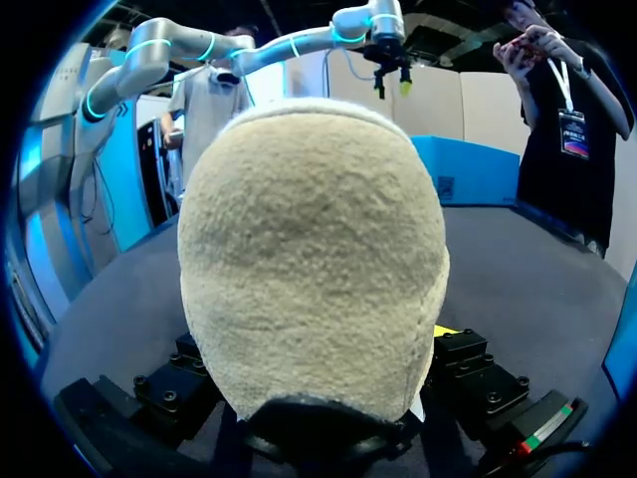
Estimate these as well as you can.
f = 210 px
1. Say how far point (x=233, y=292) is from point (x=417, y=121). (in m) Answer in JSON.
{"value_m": 2.324}
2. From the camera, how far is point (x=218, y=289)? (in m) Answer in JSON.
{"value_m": 0.044}
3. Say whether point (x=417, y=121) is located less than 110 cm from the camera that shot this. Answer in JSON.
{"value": false}
